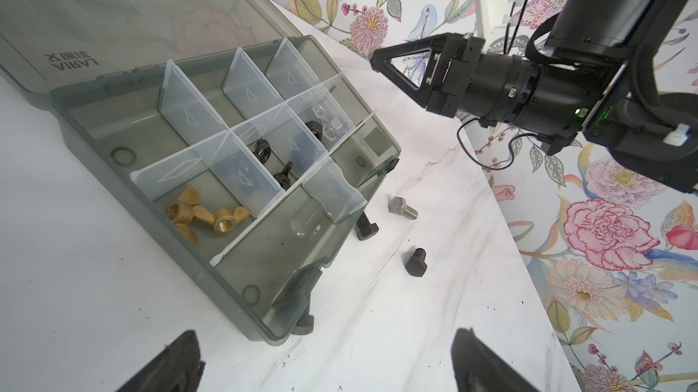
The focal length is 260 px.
- you're the gripper. is the box at column 277, row 265 less than 2 in from your fingertips? Reply YES or NO.
- NO
